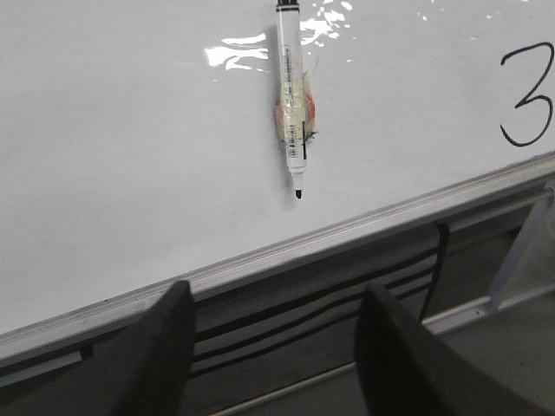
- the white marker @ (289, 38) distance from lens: 11.3 inches
